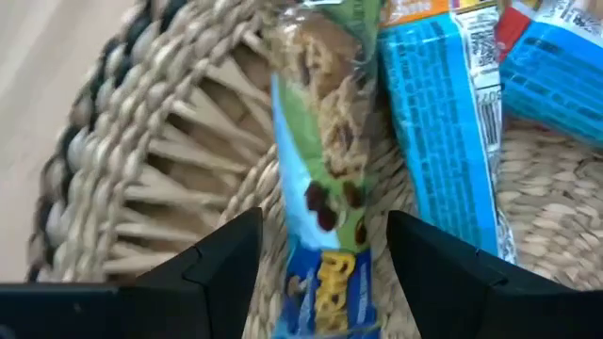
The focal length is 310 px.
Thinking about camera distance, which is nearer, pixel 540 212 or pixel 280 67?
pixel 280 67

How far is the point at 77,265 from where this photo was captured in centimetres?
11.4

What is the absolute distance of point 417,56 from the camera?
0.098 metres

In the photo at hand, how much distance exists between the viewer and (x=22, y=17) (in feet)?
0.325

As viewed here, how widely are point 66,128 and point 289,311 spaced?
100 mm

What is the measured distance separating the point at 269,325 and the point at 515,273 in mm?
96

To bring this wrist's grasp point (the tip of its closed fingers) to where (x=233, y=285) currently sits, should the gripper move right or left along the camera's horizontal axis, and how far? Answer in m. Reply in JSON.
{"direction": "left", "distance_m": 0.027}

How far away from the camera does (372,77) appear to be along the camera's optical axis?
96 mm

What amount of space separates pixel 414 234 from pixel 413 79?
0.165 feet

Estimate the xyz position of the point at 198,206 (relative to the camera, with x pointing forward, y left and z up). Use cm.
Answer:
(11.4, 3.9, -1.3)

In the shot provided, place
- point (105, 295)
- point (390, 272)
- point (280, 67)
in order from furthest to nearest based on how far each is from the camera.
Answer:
point (390, 272)
point (280, 67)
point (105, 295)

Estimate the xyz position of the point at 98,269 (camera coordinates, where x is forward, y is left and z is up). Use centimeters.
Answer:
(11.4, 7.8, -3.7)

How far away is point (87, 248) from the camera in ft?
0.372

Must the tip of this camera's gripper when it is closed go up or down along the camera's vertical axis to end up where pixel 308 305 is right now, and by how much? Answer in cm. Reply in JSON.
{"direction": "down", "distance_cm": 2.3}

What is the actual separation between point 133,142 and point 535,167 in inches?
6.19

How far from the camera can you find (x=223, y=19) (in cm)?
10.4

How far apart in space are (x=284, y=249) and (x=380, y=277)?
0.042 m

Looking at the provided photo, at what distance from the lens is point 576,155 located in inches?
4.85

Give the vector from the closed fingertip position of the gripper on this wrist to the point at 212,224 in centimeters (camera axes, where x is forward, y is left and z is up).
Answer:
(0.6, 4.5, -0.1)

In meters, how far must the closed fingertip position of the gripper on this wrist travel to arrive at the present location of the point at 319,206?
0.018

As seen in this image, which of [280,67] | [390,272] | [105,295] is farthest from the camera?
[390,272]

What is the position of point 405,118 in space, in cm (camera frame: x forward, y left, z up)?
(10.2, -3.4, 1.8)

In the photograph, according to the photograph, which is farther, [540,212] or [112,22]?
[540,212]

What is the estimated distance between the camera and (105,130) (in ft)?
0.354

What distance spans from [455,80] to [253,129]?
0.070 m

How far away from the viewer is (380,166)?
0.382ft
